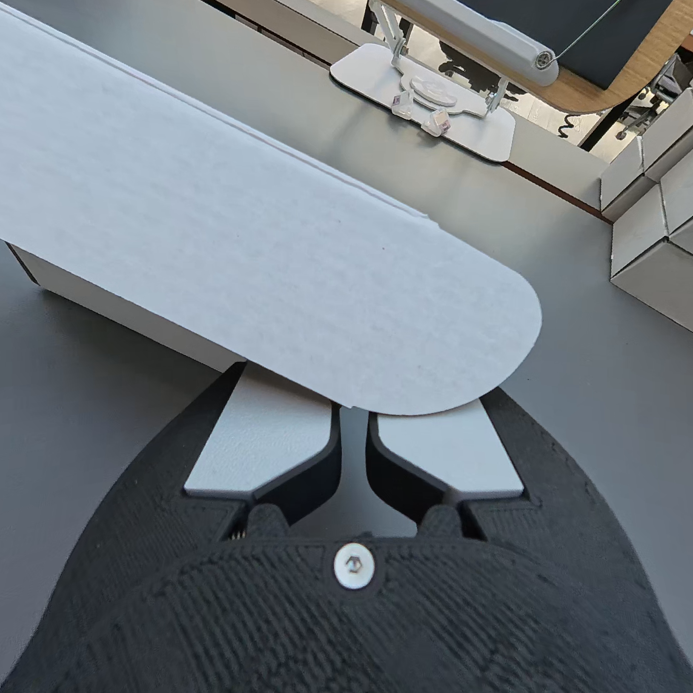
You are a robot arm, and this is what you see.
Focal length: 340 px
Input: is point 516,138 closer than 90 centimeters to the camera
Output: yes
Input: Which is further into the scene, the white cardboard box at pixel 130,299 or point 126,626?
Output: the white cardboard box at pixel 130,299
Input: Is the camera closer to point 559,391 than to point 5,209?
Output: no
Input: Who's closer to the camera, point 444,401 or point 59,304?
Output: point 444,401
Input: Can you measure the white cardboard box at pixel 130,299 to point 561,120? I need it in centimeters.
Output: 331.3 centimeters
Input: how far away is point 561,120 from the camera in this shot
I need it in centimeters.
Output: 240.9 centimeters
